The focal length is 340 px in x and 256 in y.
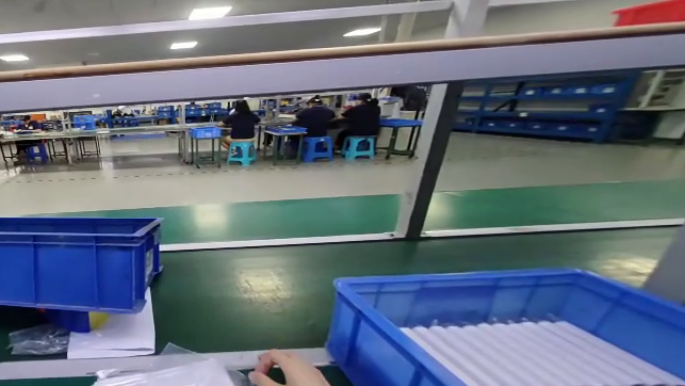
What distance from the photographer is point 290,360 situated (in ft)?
1.590

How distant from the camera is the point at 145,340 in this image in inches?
19.98

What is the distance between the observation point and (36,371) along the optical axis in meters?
0.375

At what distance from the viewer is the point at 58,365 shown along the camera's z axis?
397 mm

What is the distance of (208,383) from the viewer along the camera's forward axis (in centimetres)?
46.0
